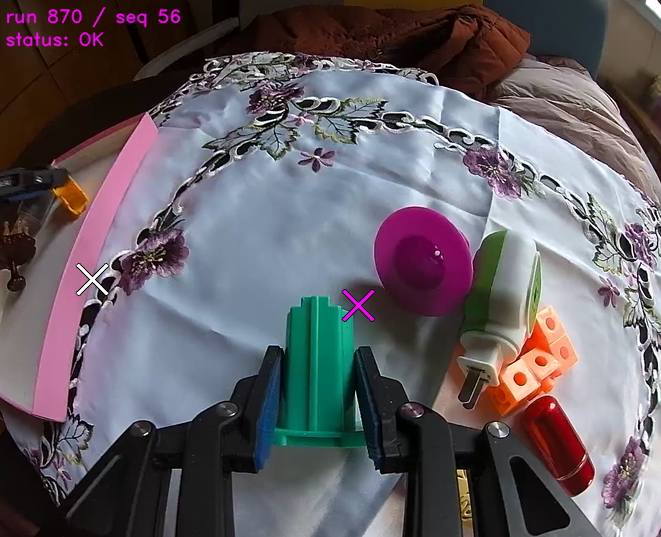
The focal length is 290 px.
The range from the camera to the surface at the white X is 17cm.
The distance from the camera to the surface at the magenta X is 16cm.
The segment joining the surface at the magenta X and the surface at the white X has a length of 20cm.
